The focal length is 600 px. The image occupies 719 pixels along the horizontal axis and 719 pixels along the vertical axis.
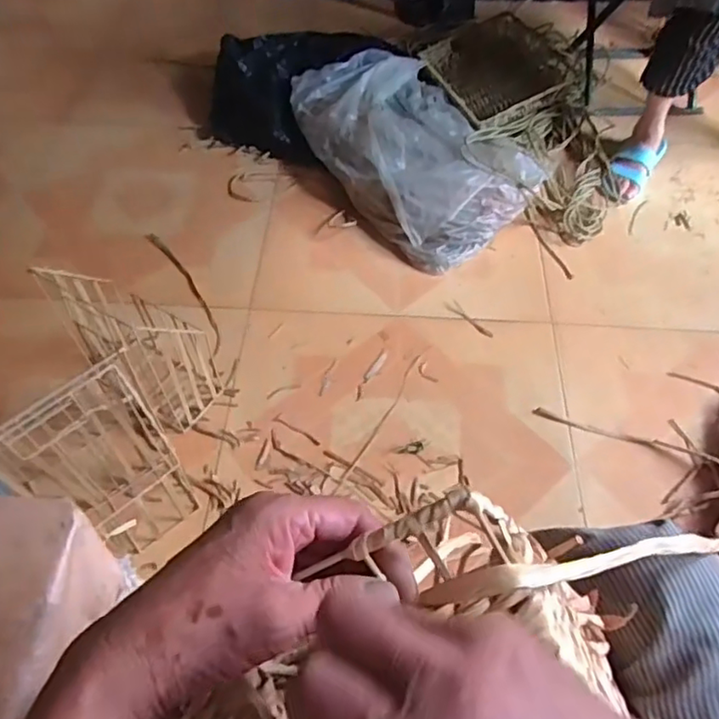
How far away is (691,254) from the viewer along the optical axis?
1283mm

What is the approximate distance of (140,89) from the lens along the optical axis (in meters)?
1.546

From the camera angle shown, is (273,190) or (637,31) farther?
(637,31)

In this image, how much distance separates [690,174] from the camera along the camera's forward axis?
1.426 m

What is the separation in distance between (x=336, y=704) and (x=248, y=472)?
816 mm

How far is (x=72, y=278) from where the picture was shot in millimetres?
939

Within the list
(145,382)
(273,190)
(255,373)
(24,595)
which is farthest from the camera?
(273,190)

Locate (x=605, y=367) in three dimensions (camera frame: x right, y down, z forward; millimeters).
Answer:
(452, 14, 1115)

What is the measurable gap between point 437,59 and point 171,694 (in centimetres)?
163.5

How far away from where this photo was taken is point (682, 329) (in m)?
1.157

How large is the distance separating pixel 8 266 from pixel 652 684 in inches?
52.29

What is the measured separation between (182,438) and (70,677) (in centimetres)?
80.0

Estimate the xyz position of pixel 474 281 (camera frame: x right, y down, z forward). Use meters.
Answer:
(0.233, -0.158, 1.222)

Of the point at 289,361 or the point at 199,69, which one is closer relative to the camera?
the point at 289,361

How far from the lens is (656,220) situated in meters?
1.342

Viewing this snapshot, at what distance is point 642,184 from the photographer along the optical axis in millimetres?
1369

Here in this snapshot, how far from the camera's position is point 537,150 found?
1.416 metres

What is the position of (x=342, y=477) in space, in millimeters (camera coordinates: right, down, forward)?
(-28, 193, 988)

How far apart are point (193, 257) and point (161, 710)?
1.137 metres

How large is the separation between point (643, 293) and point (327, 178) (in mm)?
753

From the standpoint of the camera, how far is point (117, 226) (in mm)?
1318

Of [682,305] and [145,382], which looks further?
[682,305]

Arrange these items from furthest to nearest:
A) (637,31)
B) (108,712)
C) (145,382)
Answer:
(637,31) > (145,382) > (108,712)
